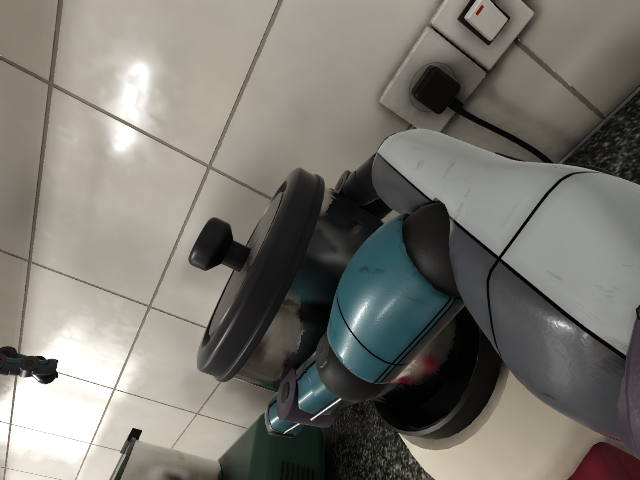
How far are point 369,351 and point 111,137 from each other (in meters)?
0.435

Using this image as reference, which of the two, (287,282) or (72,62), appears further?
(72,62)

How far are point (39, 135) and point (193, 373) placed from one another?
0.499 m

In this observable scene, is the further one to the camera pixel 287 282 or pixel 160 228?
pixel 160 228

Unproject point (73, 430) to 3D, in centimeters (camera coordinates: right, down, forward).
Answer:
(-62.4, 48.2, 81.7)

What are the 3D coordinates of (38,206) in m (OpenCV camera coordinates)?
(-0.398, -0.047, 0.457)

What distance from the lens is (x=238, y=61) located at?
35.2 cm

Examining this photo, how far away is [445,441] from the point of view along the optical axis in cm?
19.6

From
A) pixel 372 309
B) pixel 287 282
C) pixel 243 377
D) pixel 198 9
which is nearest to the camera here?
pixel 372 309

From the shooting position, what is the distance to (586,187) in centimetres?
6.7

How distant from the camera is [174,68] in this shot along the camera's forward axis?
35.7 centimetres

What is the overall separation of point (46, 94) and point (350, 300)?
462 mm

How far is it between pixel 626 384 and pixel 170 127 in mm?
442

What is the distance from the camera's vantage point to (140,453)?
51.2 centimetres

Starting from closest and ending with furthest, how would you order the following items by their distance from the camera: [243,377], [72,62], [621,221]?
[621,221] < [243,377] < [72,62]

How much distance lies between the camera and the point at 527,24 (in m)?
0.330

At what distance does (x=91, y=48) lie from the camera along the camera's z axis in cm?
34.7

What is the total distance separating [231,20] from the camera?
0.332 metres

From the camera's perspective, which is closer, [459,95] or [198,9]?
[198,9]

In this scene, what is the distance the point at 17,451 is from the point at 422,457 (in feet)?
3.953

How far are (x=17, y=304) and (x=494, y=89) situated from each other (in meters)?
0.808

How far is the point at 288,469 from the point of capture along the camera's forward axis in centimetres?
48.9

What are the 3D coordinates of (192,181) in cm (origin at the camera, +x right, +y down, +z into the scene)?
(-17.1, -7.8, 43.2)
